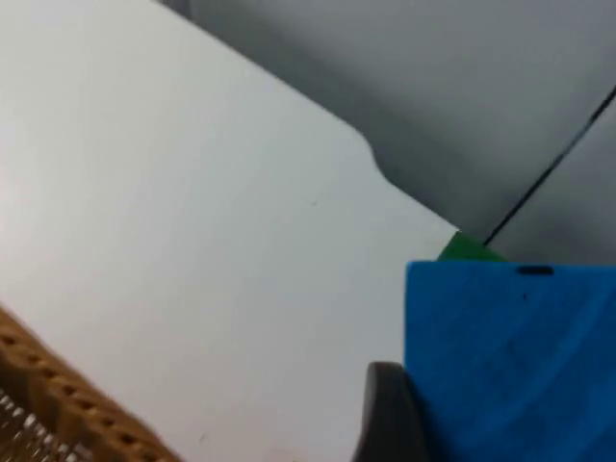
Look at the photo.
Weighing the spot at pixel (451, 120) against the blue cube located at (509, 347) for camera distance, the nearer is the blue cube located at (509, 347).
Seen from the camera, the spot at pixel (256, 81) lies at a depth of 0.553 meters.
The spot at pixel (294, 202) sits 0.501 meters from the camera.
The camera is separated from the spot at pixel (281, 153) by 0.521 meters.
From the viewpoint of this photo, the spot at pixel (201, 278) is 0.459 meters away.
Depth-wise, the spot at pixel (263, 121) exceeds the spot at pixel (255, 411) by 0.113 meters.
